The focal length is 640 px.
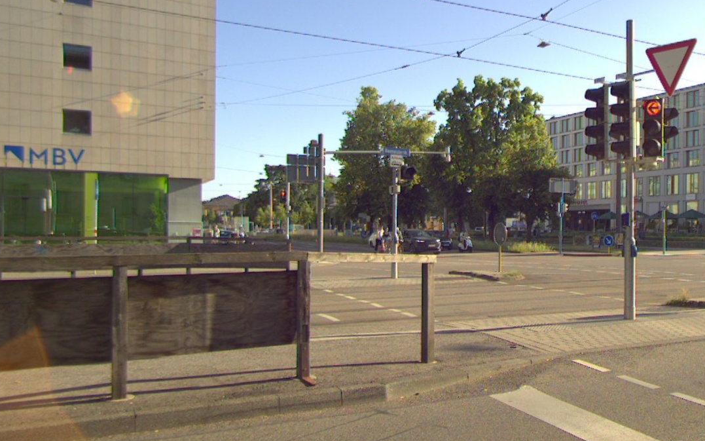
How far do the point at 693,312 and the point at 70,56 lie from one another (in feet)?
135

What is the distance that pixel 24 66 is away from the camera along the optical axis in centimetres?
3650

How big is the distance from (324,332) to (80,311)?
327cm

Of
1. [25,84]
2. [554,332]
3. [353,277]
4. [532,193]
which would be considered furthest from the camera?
[532,193]

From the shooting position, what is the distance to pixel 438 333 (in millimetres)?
7975

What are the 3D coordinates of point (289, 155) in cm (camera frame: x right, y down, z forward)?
(-310, -318, 3418)

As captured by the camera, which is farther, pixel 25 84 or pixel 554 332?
pixel 25 84

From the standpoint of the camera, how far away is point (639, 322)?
28.1 feet

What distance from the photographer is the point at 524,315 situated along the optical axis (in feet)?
30.2

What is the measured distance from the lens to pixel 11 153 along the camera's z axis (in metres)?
36.3

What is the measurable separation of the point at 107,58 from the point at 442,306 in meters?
31.9

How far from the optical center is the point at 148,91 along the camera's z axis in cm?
3842

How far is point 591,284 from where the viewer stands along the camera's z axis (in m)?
14.5

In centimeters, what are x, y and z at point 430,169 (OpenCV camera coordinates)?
(842, -522, 6861)

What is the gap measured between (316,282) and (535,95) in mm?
53575

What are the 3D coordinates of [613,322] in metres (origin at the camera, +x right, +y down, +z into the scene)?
(3.67, 1.38, 8.61)

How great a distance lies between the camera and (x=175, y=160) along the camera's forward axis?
128 feet

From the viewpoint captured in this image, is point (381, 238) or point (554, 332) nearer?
point (554, 332)

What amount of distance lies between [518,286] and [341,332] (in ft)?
24.2

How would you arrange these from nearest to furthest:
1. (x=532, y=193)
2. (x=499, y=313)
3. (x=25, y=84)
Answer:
(x=499, y=313) → (x=25, y=84) → (x=532, y=193)

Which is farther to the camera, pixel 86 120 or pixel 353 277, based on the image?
pixel 86 120

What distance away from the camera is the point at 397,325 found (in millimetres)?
8472

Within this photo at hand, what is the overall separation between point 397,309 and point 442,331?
264cm
